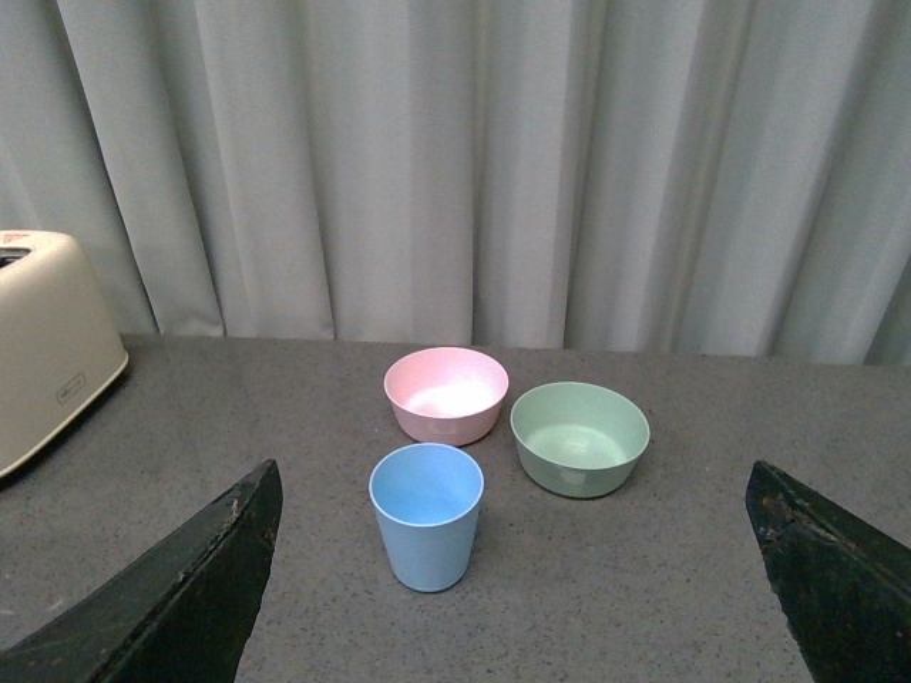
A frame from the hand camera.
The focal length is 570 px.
Tell me the along-axis distance from the gripper's tips to the cup near column 424, row 484. I need it in cm. Just the number.
24.3
Calculate the end-effector-frame translation, excluding approach, that aligns the gripper with the cup near column 424, row 484. I need it in cm. Just the number. Count right and up as positive.
-3.2, -23.3
